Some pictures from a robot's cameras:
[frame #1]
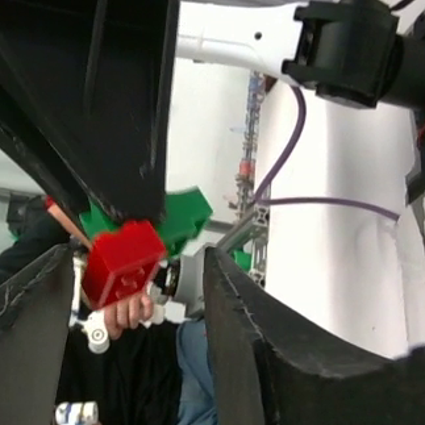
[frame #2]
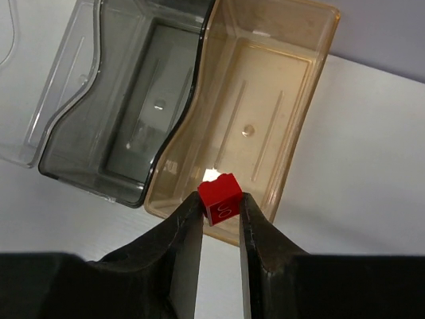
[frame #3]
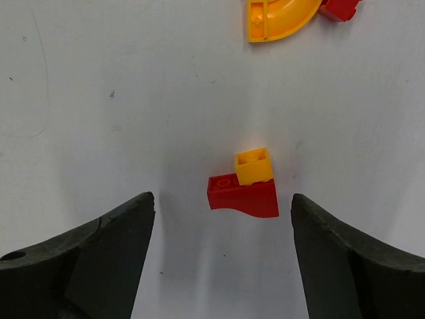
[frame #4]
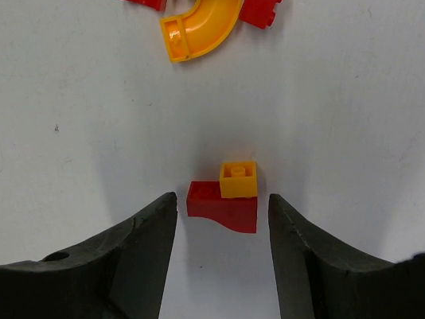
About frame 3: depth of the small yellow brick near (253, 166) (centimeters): 14
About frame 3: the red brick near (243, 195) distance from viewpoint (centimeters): 15
